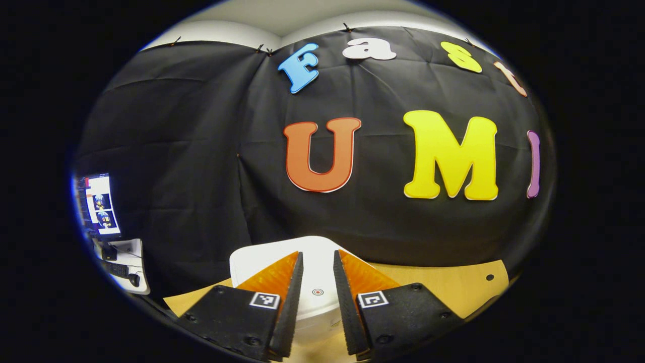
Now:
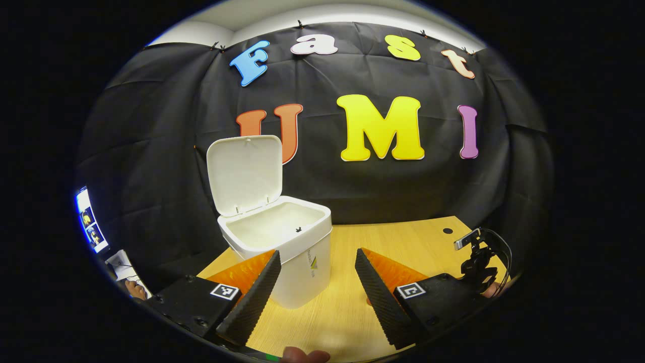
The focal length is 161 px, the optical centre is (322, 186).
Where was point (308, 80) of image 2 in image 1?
[367, 89]
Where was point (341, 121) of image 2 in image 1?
[408, 145]
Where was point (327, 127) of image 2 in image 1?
[390, 151]
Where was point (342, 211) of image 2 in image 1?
[394, 252]
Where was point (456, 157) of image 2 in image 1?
[524, 196]
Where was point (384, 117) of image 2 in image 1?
[459, 142]
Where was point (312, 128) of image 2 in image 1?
[370, 150]
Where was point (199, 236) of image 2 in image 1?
[227, 247]
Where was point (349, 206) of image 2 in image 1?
[404, 248]
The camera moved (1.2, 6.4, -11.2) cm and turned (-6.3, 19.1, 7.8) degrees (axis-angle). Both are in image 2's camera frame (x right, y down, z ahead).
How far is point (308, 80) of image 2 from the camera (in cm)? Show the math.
Match in image 1: (367, 89)
Lens distortion: too large to triangulate
Depth ~ 54.1 cm
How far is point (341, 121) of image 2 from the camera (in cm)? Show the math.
Match in image 1: (408, 145)
Lens distortion: too large to triangulate
Depth ~ 56.6 cm
